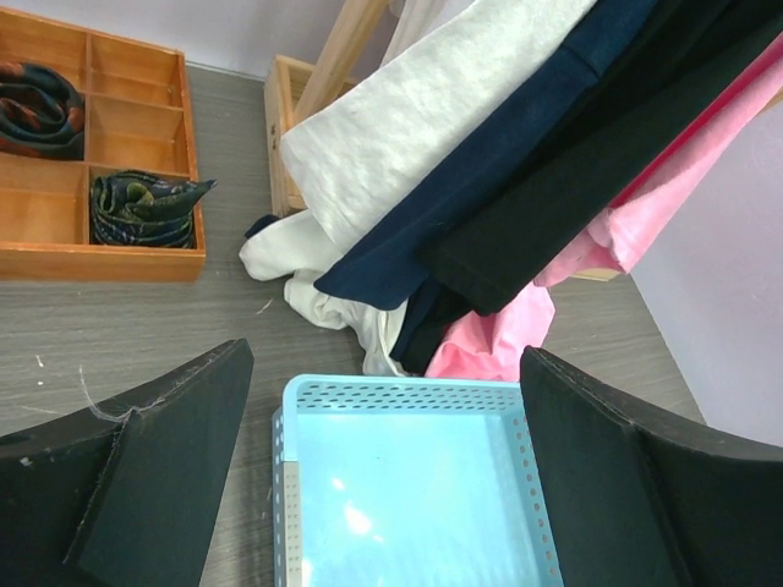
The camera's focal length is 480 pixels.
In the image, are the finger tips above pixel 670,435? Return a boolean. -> True.
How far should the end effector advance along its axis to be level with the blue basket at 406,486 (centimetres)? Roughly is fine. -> ~7 centimetres.
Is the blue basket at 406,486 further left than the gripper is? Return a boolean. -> False
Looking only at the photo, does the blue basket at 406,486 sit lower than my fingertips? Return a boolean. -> True.
